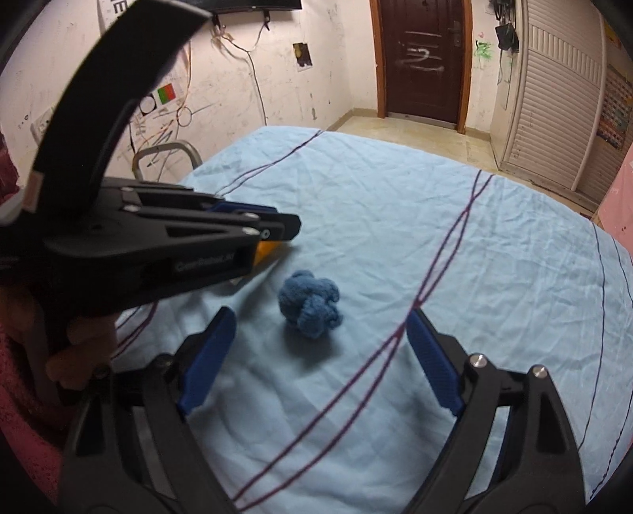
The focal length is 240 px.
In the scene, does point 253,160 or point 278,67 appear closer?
point 253,160

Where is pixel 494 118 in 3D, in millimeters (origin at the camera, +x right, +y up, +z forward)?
(1580, 1195, 1548)

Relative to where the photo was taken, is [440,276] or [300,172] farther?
[300,172]

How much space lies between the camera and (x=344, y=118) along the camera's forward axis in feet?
7.087

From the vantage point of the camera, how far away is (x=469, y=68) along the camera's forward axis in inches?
54.41

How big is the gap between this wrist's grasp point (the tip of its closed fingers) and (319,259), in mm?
46

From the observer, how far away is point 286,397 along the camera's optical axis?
0.106 meters

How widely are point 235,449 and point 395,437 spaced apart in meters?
0.079

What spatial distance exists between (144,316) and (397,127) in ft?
7.759

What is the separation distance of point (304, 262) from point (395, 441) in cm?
12.3

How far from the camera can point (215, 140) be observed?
3.254 ft

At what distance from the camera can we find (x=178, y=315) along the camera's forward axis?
143 mm

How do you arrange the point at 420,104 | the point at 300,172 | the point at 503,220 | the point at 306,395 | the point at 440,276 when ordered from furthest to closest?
1. the point at 420,104
2. the point at 300,172
3. the point at 503,220
4. the point at 440,276
5. the point at 306,395

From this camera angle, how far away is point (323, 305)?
4.29 inches

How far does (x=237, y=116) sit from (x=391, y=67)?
5.534ft

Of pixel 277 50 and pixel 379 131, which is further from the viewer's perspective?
pixel 379 131

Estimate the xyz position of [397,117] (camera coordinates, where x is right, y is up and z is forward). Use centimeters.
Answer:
(79.5, 136.1, 215.6)

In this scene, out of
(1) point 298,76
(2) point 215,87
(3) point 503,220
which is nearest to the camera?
(3) point 503,220

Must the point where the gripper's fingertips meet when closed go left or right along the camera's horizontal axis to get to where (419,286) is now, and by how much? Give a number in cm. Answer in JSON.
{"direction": "right", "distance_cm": 6.0}

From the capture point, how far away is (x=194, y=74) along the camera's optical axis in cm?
73.4

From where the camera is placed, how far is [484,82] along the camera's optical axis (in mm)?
1397

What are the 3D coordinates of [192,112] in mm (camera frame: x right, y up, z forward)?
(-551, 585, 817)

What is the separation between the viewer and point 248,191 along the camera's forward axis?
0.227m

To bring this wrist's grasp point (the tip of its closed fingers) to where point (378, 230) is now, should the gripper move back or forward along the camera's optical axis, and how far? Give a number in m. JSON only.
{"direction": "forward", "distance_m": 0.045}

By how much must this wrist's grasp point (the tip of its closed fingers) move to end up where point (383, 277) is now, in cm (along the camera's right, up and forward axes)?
(3.8, 1.9, 1.9)

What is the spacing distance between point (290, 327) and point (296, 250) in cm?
5.8

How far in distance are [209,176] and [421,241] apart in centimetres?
24.3
